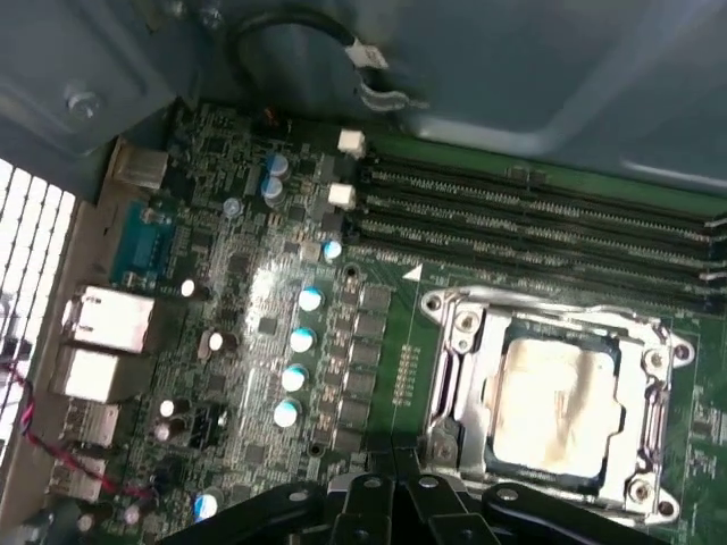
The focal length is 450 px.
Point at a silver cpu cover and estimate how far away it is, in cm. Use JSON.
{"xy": [551, 391], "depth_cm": 15.7}
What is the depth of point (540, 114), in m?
0.151
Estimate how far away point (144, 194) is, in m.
0.167
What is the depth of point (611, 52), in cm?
11.5
